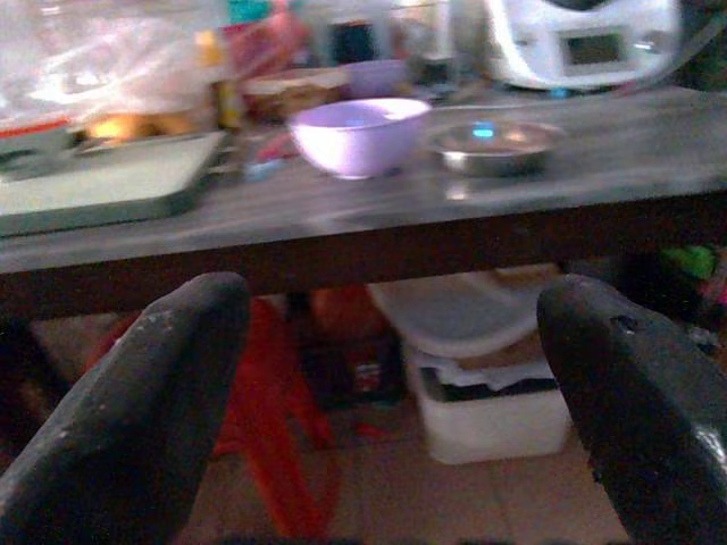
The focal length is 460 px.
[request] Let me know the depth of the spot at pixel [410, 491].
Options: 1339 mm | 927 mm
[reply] 927 mm
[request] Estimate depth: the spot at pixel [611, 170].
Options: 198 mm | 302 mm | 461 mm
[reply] 461 mm
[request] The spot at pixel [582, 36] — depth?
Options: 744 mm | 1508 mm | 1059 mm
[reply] 744 mm
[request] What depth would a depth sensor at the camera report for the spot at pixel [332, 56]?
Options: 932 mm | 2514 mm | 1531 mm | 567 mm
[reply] 932 mm
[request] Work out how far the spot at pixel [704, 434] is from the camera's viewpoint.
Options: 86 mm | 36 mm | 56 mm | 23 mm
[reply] 56 mm
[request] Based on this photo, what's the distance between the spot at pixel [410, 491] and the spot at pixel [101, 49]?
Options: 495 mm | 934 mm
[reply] 934 mm
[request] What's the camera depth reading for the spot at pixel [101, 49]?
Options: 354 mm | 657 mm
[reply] 657 mm
